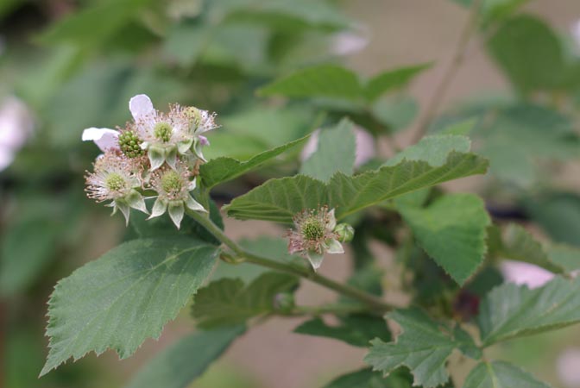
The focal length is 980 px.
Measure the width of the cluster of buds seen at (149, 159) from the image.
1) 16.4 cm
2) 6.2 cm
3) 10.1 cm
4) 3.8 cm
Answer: 4
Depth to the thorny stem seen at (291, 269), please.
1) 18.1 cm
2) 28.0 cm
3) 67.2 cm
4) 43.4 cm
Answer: 2
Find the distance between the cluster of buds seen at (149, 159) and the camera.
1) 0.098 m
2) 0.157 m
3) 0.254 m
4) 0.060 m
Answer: 3
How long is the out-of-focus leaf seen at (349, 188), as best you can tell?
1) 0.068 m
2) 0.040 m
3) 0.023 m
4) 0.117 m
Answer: 1
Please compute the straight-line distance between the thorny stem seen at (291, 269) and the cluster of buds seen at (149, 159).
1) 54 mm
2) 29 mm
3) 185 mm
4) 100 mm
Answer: 1
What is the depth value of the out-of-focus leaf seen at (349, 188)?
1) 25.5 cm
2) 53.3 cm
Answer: 1
